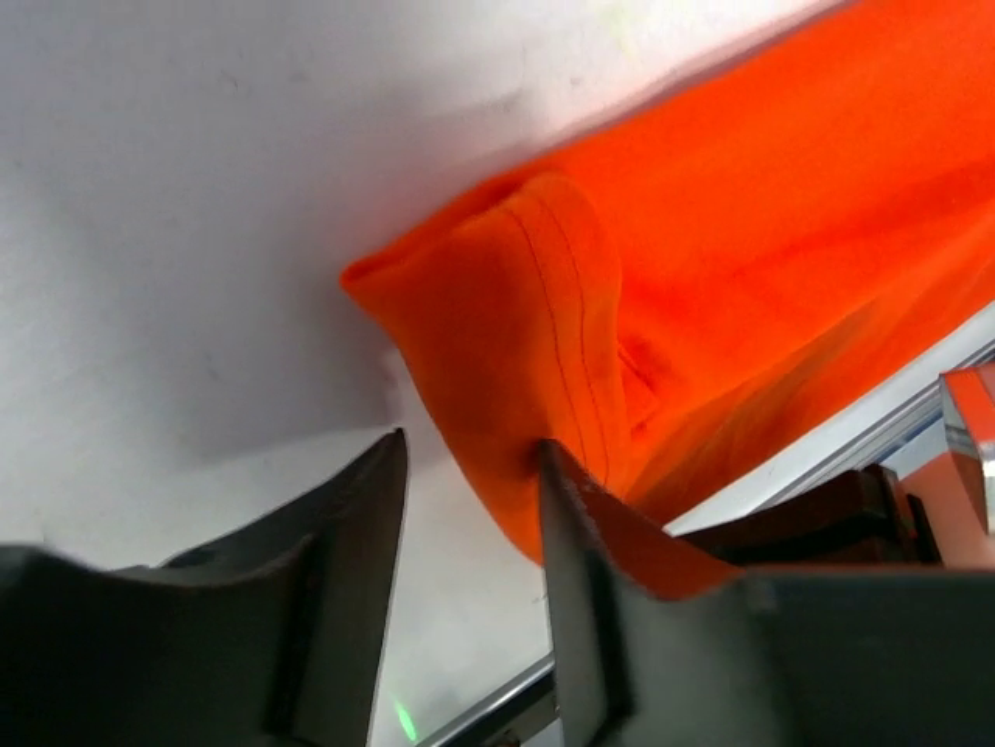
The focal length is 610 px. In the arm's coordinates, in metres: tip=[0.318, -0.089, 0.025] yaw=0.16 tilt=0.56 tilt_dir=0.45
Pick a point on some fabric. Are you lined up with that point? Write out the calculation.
Fabric: pixel (669, 294)
Where the gripper would land: (471, 449)
Error right in the image: about 0.069 m
Error up in the image: about 0.016 m
Image right, in the arm's axes = (cos(yaw), sin(yaw)) = (cos(0.16), sin(0.16)) = (0.987, 0.159)
Image up, in the arm's axes = (-sin(yaw), cos(yaw)) = (-0.159, 0.987)
Move = error right * image right + error up * image up = 0.069 * (0.987, 0.159) + 0.016 * (-0.159, 0.987) = (0.066, 0.027) m
Goal = tip + move = (0.318, -0.089) + (0.066, 0.027) = (0.384, -0.062) m
Length of the move = sqrt(0.066^2 + 0.027^2) = 0.071 m
Lined up (within 0.02 m)? 0.071 >= 0.02, so no
